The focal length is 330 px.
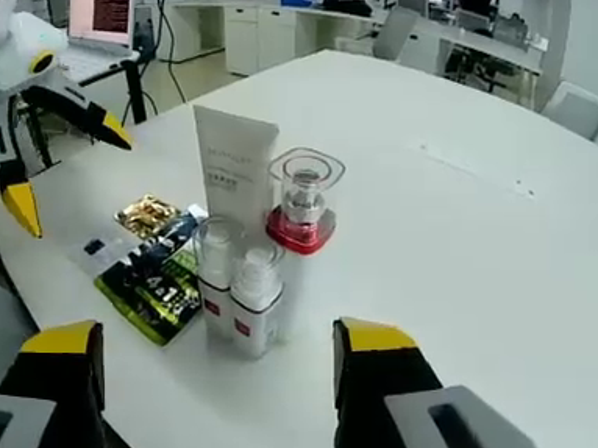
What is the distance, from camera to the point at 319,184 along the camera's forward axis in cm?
18.0

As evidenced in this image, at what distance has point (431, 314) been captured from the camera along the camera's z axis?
309 millimetres

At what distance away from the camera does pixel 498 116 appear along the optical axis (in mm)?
756

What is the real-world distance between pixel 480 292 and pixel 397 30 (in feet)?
6.419

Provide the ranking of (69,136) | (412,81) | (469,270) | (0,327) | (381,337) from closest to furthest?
(381,337) < (0,327) < (469,270) < (412,81) < (69,136)

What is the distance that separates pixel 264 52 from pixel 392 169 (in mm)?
2527

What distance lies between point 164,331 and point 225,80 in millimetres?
2950

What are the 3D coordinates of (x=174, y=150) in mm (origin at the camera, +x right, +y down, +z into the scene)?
(-200, -118, 496)

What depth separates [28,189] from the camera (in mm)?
199

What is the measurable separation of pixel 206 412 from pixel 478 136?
2.301ft

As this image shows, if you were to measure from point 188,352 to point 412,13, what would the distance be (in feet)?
7.030

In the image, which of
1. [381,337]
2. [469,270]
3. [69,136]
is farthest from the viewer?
[69,136]

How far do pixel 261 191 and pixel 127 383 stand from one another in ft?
0.636

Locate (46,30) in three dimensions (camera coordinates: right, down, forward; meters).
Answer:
(-0.196, -0.154, 0.171)

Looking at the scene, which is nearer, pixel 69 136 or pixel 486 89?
pixel 69 136

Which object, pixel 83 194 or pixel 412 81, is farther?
pixel 412 81

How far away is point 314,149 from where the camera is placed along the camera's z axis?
529 mm

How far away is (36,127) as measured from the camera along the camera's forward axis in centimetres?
119.9

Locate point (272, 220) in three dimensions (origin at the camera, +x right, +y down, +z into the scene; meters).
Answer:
(-0.017, -0.002, 0.206)

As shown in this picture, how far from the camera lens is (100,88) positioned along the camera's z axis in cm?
162.9

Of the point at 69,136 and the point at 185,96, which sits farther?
the point at 185,96

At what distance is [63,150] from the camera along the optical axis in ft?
5.462

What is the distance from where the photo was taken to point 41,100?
22.3 centimetres
